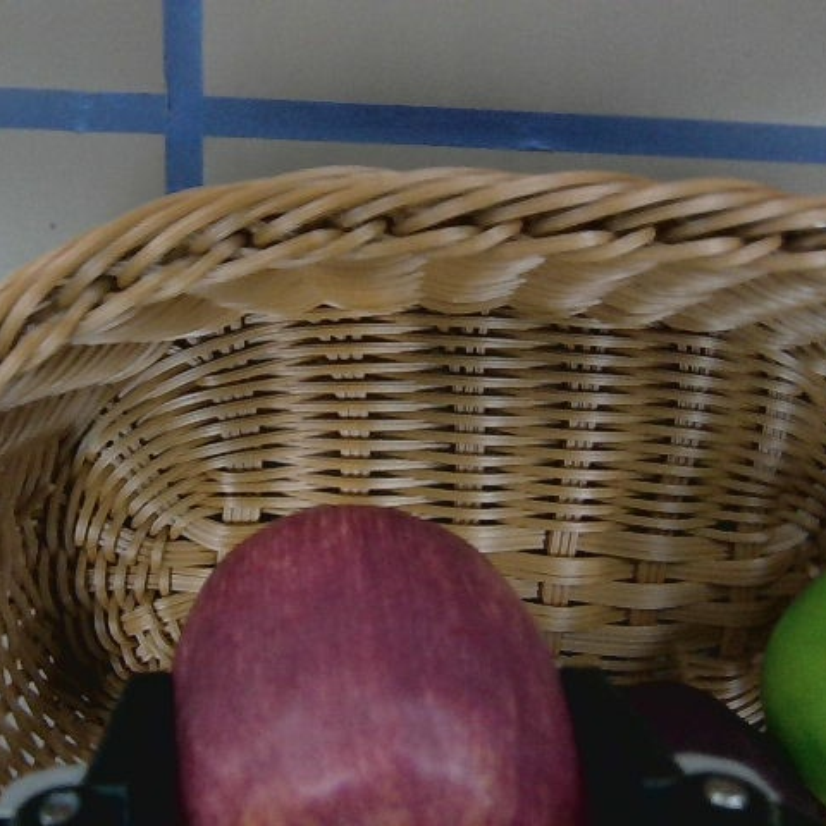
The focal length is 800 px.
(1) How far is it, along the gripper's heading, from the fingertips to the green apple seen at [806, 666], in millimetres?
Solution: 56 millimeters
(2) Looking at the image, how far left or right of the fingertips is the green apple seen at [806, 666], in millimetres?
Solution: 125 millimeters right
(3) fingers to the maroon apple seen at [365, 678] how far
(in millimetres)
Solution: 40 millimeters
